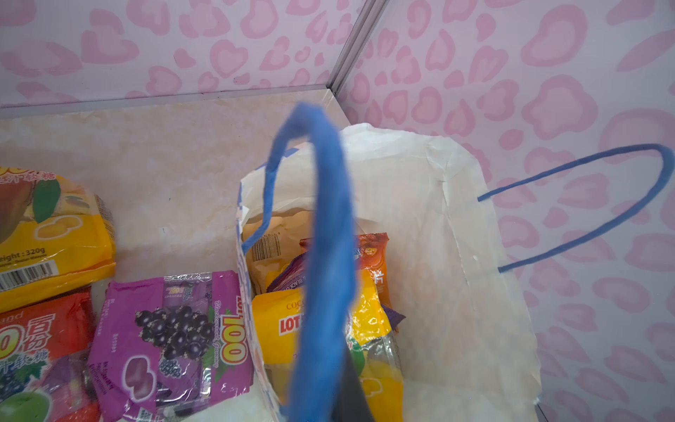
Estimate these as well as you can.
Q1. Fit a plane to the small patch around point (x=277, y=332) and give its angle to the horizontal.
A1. 27 deg

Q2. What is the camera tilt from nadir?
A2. 37 deg

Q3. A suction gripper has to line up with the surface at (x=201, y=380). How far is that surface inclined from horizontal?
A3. 16 deg

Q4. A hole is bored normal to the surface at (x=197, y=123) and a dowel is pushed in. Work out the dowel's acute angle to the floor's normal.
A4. 0 deg

